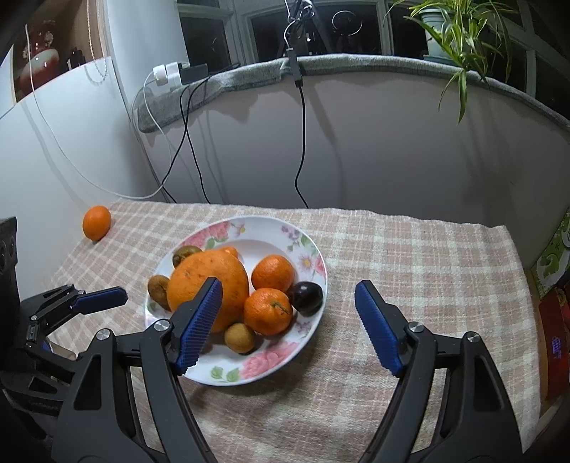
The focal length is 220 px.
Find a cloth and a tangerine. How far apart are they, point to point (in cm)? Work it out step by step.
Cloth: pixel (456, 279), depth: about 17.2 cm
Tangerine: pixel (274, 272), depth: about 17.5 cm
Offset across the image: about 18.5 cm
Depth offset = 17.5 - 17.2 = 0.3 cm
Distance = sqrt(offset across the image^2 + depth offset^2) = sqrt(18.5^2 + 0.3^2) = 18.5 cm
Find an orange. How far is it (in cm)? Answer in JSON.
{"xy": [268, 311], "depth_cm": 14.4}
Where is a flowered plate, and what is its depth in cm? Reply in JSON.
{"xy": [256, 237], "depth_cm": 23.5}
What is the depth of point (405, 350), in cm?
6.2
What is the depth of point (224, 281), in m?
0.153
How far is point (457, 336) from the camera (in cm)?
12.9
